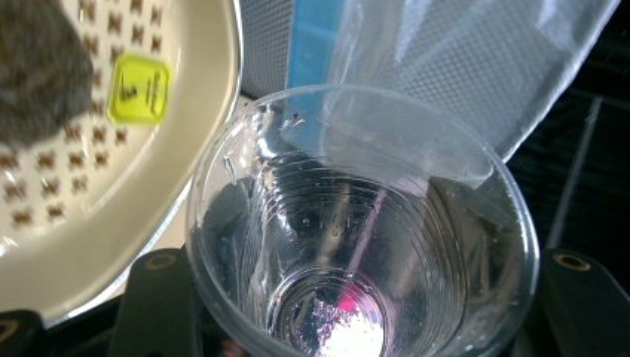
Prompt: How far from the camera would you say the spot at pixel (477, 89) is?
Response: 160 mm

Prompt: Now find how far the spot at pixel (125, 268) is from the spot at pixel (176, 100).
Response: 79 mm

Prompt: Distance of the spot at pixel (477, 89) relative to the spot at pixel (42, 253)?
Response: 197 mm

